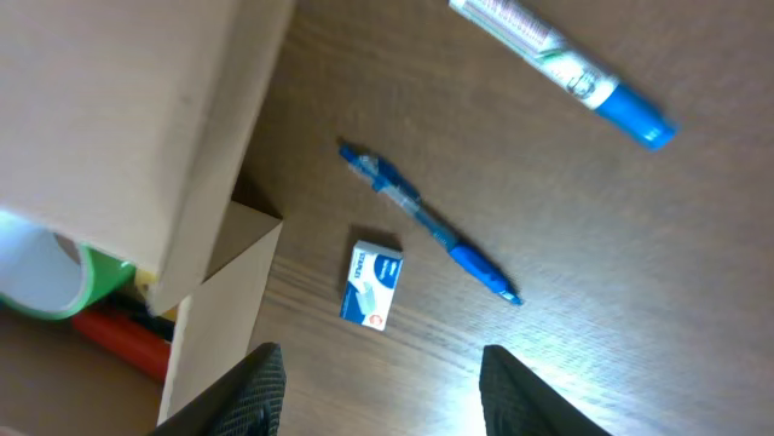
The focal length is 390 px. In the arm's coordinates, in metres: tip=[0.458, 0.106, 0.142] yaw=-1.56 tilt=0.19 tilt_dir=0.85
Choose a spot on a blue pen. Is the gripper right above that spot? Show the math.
Blue pen: at (380, 173)
Where the gripper would land: (419, 202)
Offset right in the image: about -0.024 m
Offset up in the image: about 0.017 m
Image right, in the arm's axes = (cos(yaw), sin(yaw)) = (cos(-1.56), sin(-1.56)) = (0.011, -1.000)
Image up, in the arm's axes = (-sin(yaw), cos(yaw)) = (1.000, 0.011)
Move = offset right * image right + offset up * image up = -0.024 * (0.011, -1.000) + 0.017 * (1.000, 0.011) = (0.017, 0.024) m
New position = tip + move = (0.458, 0.106) + (0.017, 0.024) = (0.475, 0.130) m
Length of the move = sqrt(0.017^2 + 0.024^2) = 0.029 m
Lined up (within 0.02 m)? 0.029 >= 0.02, so no
